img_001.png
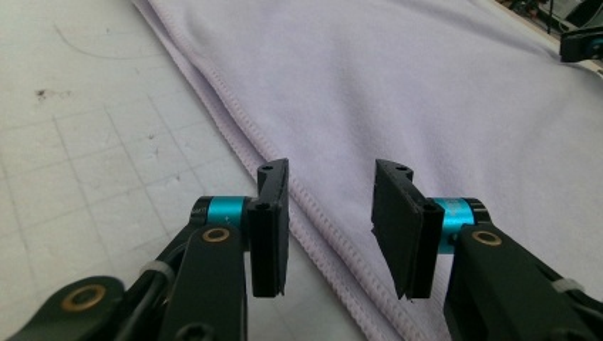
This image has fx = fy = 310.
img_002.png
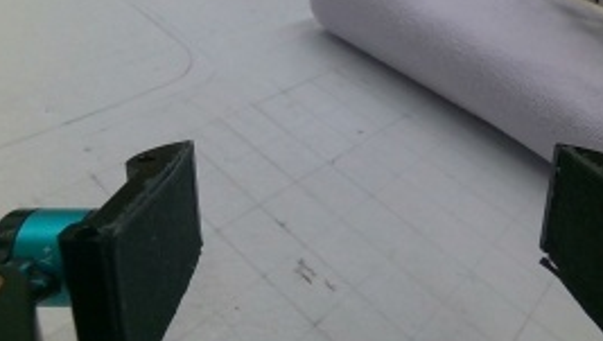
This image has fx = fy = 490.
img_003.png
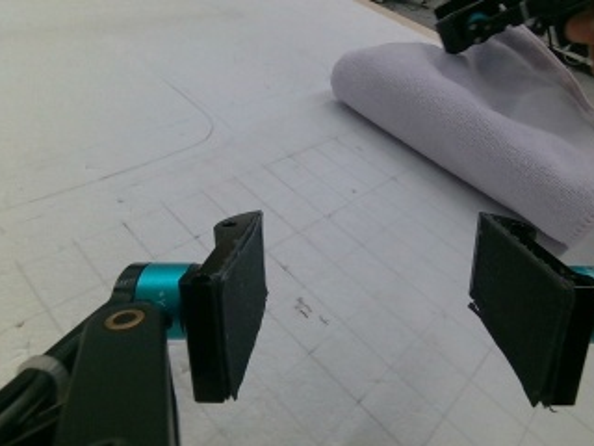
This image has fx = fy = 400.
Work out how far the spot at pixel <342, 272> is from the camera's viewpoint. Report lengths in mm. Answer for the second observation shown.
170 millimeters.

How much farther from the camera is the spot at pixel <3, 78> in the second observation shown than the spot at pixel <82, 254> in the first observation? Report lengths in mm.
111 millimeters.

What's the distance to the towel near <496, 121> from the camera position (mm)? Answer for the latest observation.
218 millimeters.

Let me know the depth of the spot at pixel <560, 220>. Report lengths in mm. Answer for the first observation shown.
176 millimeters.

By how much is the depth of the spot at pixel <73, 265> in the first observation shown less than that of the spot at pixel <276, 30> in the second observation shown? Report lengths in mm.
187 millimeters.

